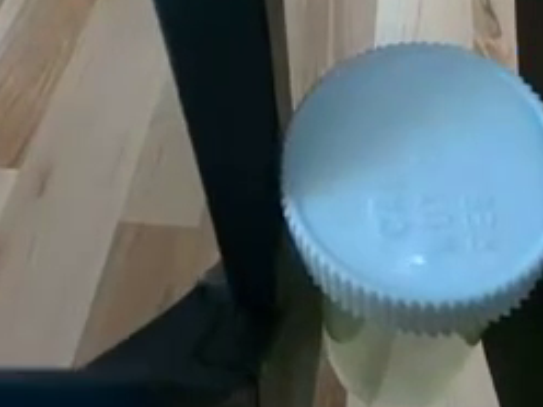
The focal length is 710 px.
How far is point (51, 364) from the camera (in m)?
0.230
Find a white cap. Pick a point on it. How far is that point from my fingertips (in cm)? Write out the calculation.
Where the fingertips would meet: pixel (410, 233), depth: about 11.0 cm
White cap: pixel (423, 160), depth: about 6.9 cm
Ahead = object depth - fingertip depth = 6.9 - 11.0 = -4.1 cm
Right of the fingertips: about -0.2 cm
Down from the fingertips: about -1.4 cm
Total distance = sqrt(ahead^2 + right^2 + down^2) = sqrt((-4.1)^2 + (-0.2)^2 + (-1.4)^2) = 4.3 cm
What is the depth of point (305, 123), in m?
0.072
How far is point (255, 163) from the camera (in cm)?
7.2
